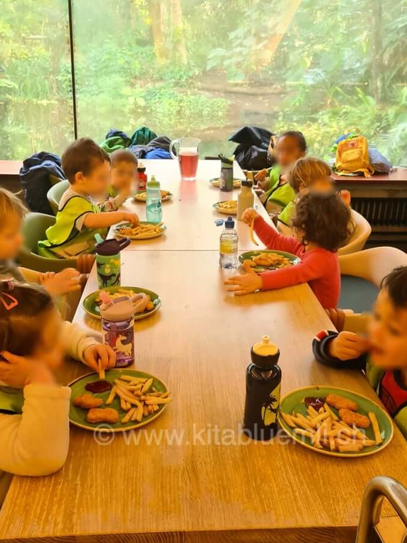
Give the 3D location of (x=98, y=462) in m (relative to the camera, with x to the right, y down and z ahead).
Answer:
(-0.18, 0.33, 1.00)

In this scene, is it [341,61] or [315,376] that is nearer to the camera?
[315,376]

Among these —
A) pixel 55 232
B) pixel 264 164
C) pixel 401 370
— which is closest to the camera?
pixel 401 370

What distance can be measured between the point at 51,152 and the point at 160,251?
275 cm

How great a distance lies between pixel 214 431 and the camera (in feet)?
3.54

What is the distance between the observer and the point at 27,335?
103 cm

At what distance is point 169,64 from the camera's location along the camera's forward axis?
176 inches

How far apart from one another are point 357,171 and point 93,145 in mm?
2426

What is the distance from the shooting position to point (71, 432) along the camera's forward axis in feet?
3.53

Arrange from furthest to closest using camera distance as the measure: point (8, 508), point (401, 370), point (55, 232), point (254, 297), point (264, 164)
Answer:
1. point (264, 164)
2. point (55, 232)
3. point (254, 297)
4. point (401, 370)
5. point (8, 508)

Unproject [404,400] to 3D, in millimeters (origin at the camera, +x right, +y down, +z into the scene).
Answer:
(417, 268, 1198)

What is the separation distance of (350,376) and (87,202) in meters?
1.51

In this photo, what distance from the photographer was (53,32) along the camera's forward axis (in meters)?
4.26

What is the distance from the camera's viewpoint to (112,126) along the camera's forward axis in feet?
15.0

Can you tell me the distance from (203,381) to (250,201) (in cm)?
132

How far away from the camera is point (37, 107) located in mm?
4420

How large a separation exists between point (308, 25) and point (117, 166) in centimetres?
236

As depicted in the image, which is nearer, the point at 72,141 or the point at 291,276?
the point at 291,276

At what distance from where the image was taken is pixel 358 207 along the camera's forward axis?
4407mm

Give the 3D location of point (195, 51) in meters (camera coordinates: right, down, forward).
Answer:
(-0.06, -1.67, 4.45)

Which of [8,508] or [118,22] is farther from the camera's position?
[118,22]

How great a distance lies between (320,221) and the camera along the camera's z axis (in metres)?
1.82

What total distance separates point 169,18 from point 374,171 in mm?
1902
